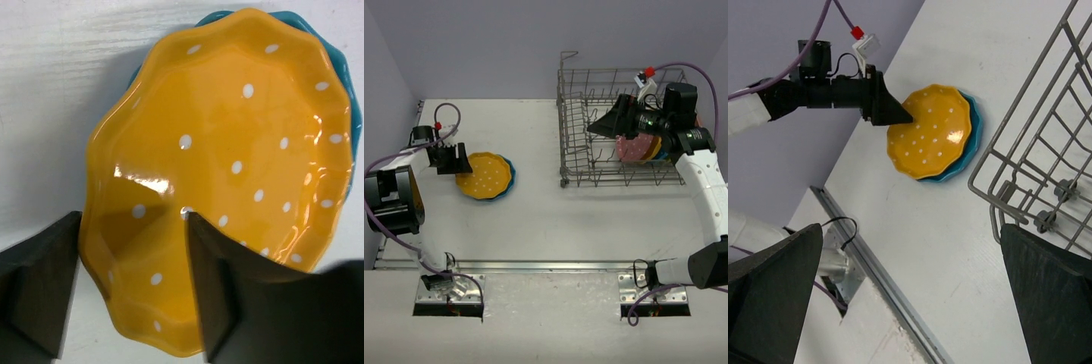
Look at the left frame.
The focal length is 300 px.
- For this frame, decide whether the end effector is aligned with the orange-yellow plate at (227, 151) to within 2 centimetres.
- Nope
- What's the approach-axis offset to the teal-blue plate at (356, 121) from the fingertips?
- 7.7 centimetres
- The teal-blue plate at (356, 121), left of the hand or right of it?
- Right
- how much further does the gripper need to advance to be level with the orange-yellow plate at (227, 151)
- 4.2 centimetres
